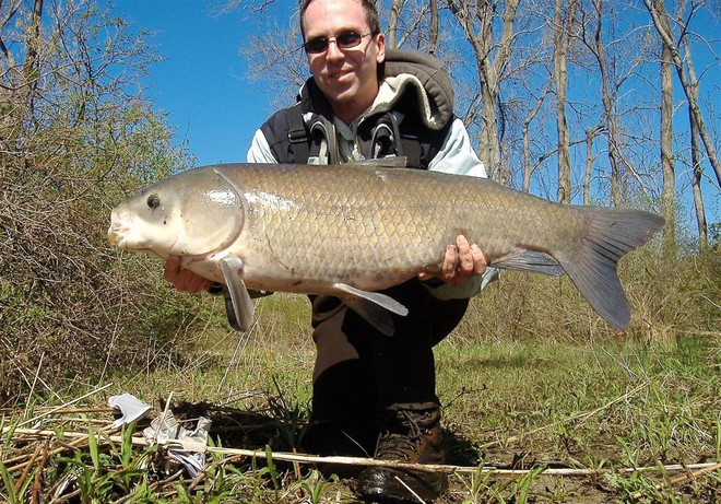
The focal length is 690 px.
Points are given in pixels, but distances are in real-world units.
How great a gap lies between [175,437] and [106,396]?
1653 millimetres

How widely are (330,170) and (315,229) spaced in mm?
250

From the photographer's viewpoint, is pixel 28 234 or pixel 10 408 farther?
pixel 28 234

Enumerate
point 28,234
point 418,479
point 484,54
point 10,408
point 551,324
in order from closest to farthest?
point 418,479, point 10,408, point 28,234, point 551,324, point 484,54

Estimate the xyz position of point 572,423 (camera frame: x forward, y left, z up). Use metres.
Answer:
(3.27, -1.00, -0.81)

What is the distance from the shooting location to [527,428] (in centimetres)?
328

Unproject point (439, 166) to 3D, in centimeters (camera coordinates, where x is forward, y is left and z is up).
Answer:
(300, -34, 37)

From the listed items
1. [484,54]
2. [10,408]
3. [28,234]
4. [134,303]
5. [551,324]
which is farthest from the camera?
[484,54]

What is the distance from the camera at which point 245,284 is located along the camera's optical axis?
2.32 metres

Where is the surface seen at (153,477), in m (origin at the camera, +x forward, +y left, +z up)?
(2.29, 0.69, -0.74)

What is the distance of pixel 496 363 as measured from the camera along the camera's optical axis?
253 inches

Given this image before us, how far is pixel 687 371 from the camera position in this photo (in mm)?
3965

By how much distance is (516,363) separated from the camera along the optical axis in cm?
644

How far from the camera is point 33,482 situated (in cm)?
210

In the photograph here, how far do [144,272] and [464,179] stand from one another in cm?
466

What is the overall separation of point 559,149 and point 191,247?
19297mm

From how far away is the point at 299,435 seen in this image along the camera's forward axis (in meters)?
2.74

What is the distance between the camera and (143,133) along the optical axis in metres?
8.25

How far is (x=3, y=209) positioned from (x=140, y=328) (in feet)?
7.19

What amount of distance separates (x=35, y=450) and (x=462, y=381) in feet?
10.2

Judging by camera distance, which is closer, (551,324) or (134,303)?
(134,303)

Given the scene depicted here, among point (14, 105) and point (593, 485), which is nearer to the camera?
point (593, 485)

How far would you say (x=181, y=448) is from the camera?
234 cm
